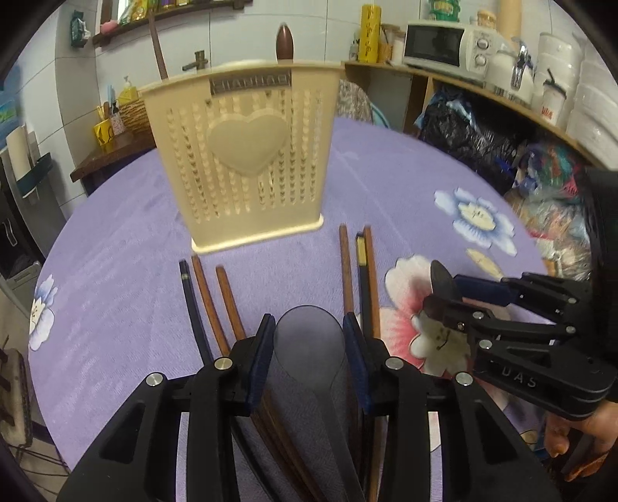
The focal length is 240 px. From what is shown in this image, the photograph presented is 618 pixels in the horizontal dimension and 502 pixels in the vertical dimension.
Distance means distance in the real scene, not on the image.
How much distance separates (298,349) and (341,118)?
0.583 meters

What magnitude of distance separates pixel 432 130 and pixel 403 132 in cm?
46.0

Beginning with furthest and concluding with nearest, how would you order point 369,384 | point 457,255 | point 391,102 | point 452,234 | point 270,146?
point 391,102 > point 452,234 > point 457,255 > point 270,146 > point 369,384

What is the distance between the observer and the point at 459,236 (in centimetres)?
23.8

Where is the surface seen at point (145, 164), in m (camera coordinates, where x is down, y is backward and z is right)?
(-0.187, -0.357, -0.324)

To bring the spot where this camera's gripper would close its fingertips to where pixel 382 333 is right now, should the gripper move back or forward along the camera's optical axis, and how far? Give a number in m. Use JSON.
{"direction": "forward", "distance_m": 0.029}

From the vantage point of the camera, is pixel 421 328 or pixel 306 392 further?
pixel 421 328

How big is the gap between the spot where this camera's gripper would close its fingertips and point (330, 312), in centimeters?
4.4

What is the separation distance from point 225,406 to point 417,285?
177 millimetres

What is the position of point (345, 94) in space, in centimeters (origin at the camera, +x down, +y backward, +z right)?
(-60.9, -71.7, 13.3)

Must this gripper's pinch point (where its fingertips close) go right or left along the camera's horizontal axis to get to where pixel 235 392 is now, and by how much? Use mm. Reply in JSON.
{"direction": "left", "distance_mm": 25}

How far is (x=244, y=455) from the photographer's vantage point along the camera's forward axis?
99 millimetres

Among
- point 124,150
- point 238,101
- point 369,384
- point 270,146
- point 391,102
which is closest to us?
point 369,384

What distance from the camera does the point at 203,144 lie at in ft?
0.447

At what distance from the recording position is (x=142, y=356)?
0.133 metres

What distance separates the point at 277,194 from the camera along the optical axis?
0.627 ft

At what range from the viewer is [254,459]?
9.8 cm

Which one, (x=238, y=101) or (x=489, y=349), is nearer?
(x=489, y=349)

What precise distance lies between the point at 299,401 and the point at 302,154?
17.3cm

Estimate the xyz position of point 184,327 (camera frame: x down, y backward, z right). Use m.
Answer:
(0.051, -0.155, -0.094)

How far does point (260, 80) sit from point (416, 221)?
21.5 cm

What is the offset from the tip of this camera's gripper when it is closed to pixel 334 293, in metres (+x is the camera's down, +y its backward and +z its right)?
(-0.008, -0.052, 0.019)

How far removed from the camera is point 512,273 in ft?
0.661

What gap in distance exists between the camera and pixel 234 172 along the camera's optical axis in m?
0.163

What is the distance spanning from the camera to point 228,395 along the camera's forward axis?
0.068 meters

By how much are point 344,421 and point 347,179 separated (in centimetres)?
28.1

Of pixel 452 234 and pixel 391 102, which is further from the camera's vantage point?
pixel 391 102
